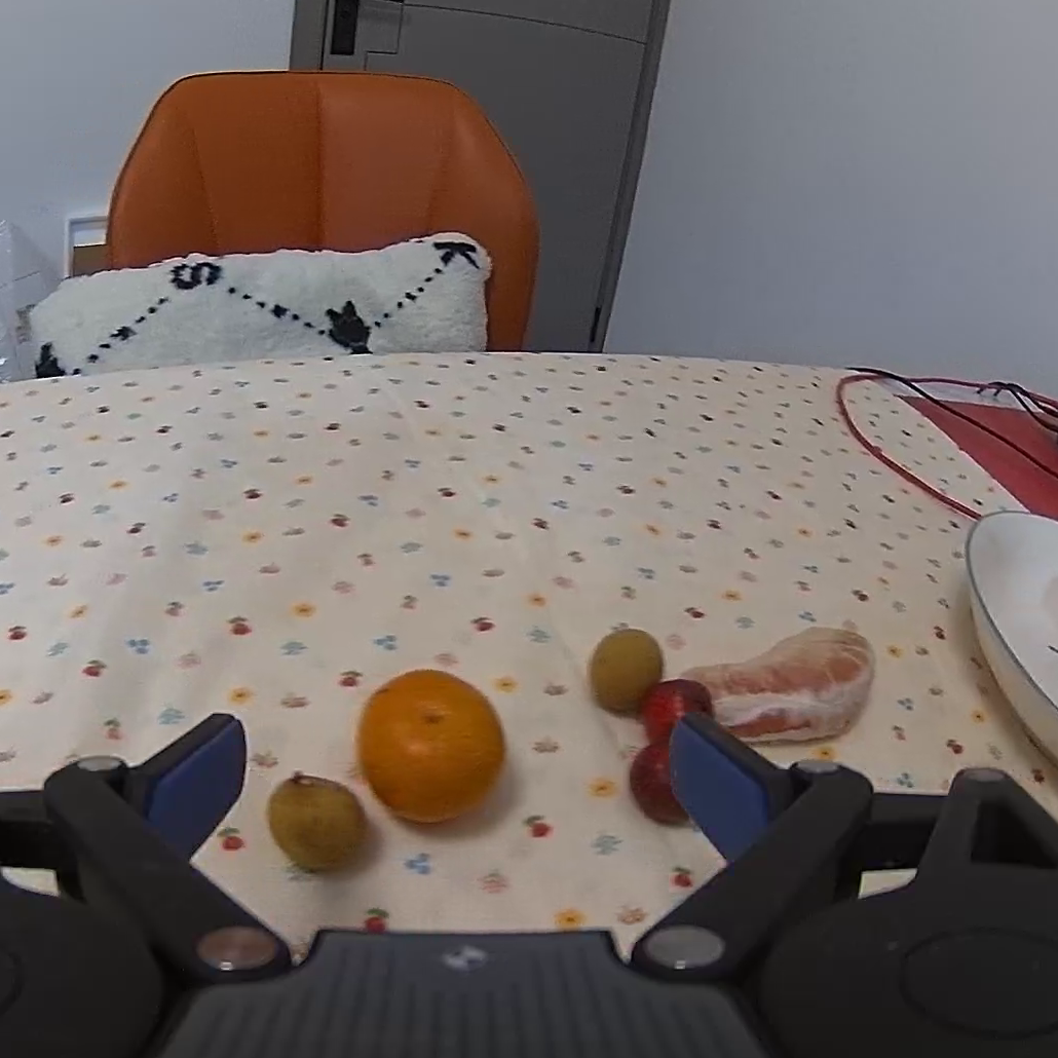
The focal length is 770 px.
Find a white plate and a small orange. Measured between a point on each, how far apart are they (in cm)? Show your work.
White plate: pixel (1033, 568), depth ≈ 32.7 cm
Small orange: pixel (428, 735), depth ≈ 19.5 cm
Gap in the image plane ≈ 31.8 cm
Depth gap = 32.7 - 19.5 = 13.2 cm
Straight-line distance = √(gap in the image plane² + depth gap²) = √(31.8² + 13.2²) = 34.4 cm
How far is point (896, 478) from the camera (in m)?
0.426
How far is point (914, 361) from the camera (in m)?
1.029
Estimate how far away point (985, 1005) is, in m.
0.043
